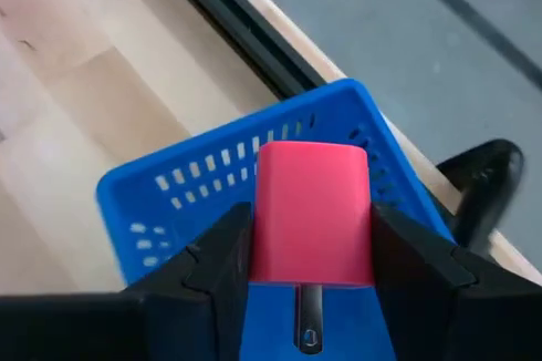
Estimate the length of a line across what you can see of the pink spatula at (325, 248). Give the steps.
True size ≈ 3.0 cm
Endpoints: (252, 248), (371, 248)
Apparent size = 371 − 252 = 119 px
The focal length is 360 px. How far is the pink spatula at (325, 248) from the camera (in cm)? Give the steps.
Distance = focal length × true size / apparent size = 360 × 3.0 / 119 = 9.1 cm
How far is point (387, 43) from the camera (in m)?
1.251
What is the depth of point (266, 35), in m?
0.201
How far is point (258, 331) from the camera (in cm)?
17.3
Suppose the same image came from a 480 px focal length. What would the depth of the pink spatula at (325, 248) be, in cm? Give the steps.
Distance = focal length × true size / apparent size = 480 × 3.0 / 119 = 12.1 cm
